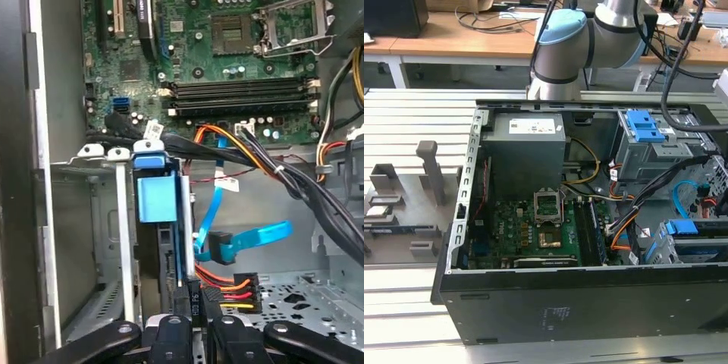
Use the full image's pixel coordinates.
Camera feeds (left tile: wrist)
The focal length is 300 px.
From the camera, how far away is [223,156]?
10.30 inches

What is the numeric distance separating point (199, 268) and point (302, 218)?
0.159m

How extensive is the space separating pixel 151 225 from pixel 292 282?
0.216 m

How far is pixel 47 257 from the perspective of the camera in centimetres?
16.4

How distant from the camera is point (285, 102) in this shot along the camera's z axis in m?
0.286

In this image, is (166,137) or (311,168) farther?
(311,168)

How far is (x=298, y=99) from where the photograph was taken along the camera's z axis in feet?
1.015

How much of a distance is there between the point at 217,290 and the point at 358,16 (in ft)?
0.845

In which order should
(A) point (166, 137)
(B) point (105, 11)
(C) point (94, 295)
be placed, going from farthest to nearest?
(B) point (105, 11)
(C) point (94, 295)
(A) point (166, 137)

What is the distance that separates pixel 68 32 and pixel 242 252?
0.929 ft

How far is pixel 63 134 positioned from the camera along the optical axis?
9.54 inches

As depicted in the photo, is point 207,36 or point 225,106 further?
point 207,36

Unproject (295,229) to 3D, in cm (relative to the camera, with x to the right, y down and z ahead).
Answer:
(12.6, 5.3, 33.4)

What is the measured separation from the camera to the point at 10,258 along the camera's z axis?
0.517ft

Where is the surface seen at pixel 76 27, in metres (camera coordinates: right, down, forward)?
(-0.107, -0.157, 0.303)

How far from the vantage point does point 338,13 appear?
284mm

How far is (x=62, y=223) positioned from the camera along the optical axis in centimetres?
24.2
